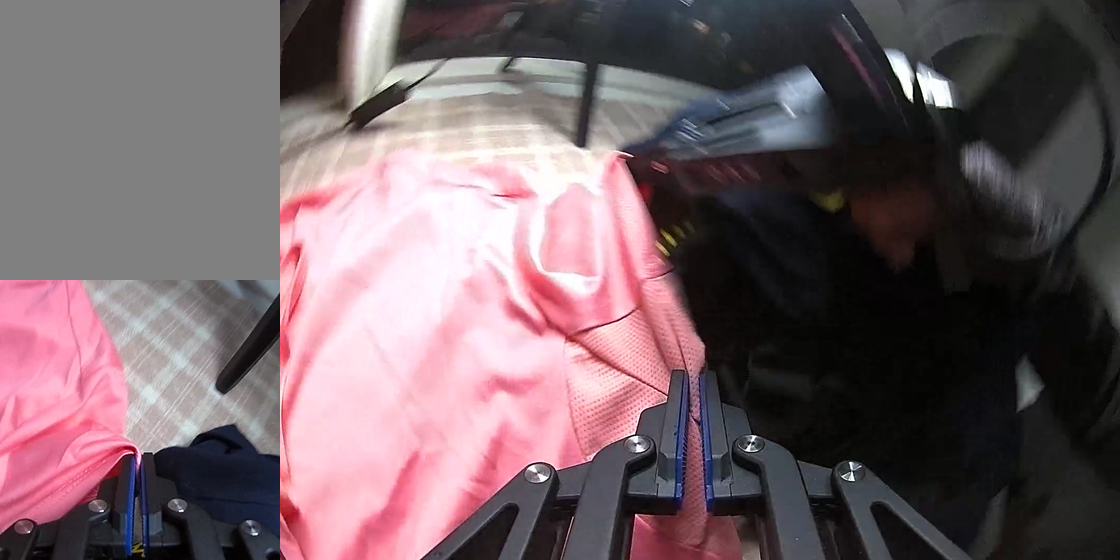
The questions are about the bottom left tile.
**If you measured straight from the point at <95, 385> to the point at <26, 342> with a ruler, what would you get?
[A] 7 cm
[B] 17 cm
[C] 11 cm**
[A] 7 cm

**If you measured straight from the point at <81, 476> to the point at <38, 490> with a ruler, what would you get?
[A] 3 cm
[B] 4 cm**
[A] 3 cm

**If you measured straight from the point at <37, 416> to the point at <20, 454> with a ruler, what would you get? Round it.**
3 cm

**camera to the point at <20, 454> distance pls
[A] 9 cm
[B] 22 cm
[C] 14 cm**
[C] 14 cm

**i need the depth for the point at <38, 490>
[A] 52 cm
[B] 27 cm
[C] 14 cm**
[C] 14 cm

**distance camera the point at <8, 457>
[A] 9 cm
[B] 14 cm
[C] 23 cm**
[B] 14 cm

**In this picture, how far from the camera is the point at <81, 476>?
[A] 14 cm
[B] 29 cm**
[A] 14 cm

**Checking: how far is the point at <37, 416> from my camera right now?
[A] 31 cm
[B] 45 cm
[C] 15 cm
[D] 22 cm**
[C] 15 cm

